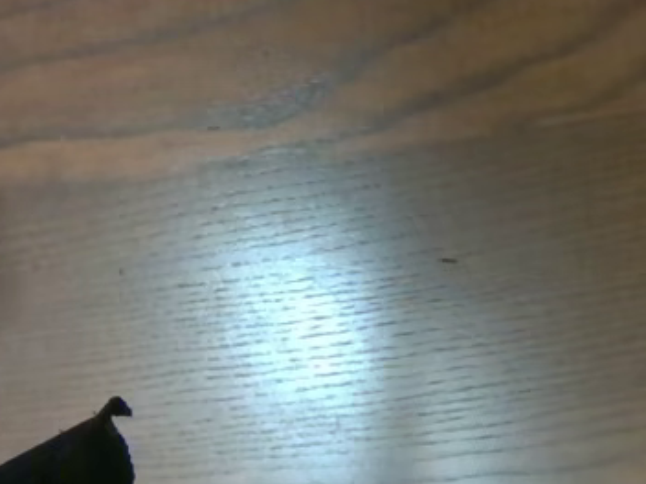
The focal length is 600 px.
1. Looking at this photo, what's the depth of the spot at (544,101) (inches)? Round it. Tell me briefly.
It's about 8 inches away.
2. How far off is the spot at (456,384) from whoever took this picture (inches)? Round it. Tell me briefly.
Maybe 10 inches.
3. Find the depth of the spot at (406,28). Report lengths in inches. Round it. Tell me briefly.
I'd estimate 8 inches.
